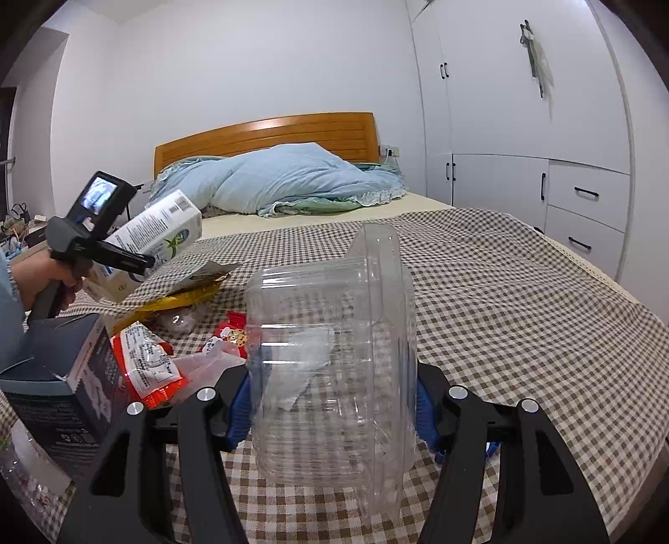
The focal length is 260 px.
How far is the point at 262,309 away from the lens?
97 millimetres

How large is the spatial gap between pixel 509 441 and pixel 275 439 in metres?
0.085

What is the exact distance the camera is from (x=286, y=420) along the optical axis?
8.4cm

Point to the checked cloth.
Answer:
(501, 314)

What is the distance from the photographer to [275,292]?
0.099 metres

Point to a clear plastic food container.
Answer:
[334, 364]

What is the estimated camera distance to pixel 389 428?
0.262 ft

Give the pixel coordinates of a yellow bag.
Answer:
(183, 299)

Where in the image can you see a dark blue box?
(58,393)

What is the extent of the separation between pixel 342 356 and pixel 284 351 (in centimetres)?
2.1

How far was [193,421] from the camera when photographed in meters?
0.061

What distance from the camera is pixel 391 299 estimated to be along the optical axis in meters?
0.091

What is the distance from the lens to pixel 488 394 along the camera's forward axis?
149 mm

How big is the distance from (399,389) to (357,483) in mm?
43

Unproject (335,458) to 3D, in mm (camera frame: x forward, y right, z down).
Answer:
(79, 1, 65)

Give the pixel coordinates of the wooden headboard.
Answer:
(267,136)

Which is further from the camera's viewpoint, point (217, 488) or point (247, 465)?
point (247, 465)

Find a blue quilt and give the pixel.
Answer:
[292, 179]

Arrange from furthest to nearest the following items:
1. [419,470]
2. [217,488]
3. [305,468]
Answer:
[419,470], [305,468], [217,488]

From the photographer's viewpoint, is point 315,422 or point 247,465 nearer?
point 315,422

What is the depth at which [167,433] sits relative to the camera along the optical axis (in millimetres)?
60

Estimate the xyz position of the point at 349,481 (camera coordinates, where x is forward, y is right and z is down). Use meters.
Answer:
(0.077, 0.007, 0.076)

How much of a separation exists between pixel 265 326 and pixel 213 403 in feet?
0.117
